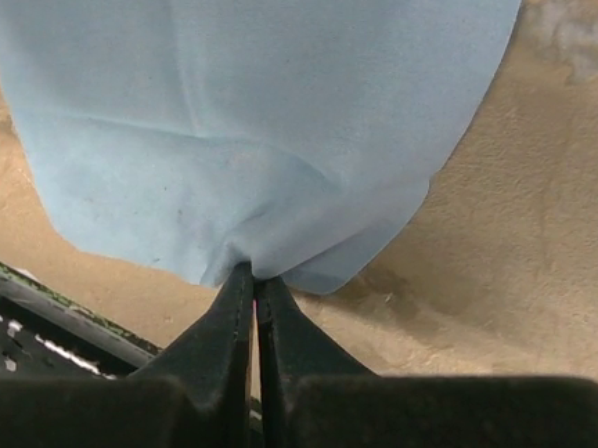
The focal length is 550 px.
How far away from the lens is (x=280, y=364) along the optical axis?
8.4 cm

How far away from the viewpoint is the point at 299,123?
0.401ft

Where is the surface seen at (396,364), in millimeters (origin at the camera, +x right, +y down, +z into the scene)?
(26, 38, 150)

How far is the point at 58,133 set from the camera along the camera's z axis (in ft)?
0.508

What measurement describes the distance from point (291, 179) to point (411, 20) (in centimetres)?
4.6

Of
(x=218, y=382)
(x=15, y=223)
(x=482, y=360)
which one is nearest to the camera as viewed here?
(x=218, y=382)

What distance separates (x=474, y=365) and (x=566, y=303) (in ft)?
0.100

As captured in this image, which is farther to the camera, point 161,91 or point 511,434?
point 161,91

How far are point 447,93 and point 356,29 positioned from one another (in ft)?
0.071

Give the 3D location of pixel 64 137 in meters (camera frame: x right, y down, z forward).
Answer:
(-0.069, -0.025, 0.155)

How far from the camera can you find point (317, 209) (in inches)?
5.20

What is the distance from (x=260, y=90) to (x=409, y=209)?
0.139ft

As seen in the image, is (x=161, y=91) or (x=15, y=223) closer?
(x=161, y=91)

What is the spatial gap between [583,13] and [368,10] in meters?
0.036

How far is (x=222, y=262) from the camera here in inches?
6.05

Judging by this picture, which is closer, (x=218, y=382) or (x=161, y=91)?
(x=218, y=382)

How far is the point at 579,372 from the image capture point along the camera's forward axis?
0.128 meters

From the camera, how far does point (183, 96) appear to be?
0.425 ft

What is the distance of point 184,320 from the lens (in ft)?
0.584

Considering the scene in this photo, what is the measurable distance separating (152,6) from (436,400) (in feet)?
0.370

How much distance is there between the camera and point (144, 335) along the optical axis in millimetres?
193

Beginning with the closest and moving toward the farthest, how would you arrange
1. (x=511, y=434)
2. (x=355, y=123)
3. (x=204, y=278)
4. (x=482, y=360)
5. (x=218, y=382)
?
(x=511, y=434)
(x=218, y=382)
(x=355, y=123)
(x=482, y=360)
(x=204, y=278)

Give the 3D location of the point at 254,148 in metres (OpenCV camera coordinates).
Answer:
(-0.011, -0.018, 0.131)
